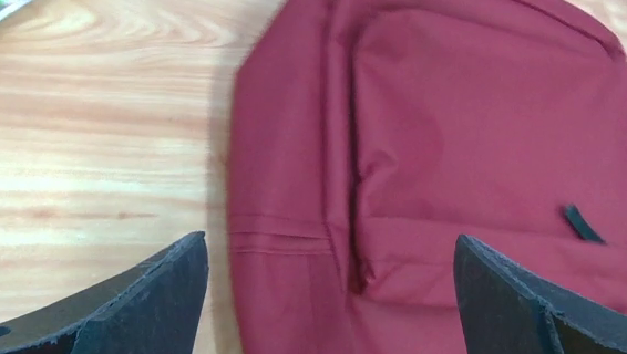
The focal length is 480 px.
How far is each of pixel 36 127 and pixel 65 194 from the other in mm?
41

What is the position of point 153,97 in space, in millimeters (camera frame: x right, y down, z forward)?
(-97, -48, 296)

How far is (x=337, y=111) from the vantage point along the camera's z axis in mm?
299

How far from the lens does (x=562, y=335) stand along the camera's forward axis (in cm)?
7.7

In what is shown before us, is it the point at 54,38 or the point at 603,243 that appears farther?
the point at 603,243

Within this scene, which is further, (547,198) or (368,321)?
(547,198)

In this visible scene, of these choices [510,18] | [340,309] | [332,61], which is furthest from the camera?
[510,18]

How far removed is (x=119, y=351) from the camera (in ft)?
0.287

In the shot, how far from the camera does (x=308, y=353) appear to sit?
0.248m

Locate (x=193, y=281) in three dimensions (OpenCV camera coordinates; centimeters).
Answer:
(-3.3, 2.9, 13.3)

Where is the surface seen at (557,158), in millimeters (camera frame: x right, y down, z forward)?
(187, -14, 357)

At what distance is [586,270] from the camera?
1.096 ft

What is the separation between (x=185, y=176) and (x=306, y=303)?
0.338 ft

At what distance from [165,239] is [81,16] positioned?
0.484ft

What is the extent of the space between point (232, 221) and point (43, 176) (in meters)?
0.101

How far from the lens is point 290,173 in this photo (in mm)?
279

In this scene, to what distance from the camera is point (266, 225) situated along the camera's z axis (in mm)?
268

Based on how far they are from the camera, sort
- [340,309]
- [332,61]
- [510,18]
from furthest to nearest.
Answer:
[510,18], [332,61], [340,309]

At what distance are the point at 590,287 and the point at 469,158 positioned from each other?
0.427 feet

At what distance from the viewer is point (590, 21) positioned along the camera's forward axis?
1.264 feet

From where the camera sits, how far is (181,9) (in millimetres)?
326

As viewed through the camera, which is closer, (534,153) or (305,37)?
(305,37)

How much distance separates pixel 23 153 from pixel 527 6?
1.151 feet
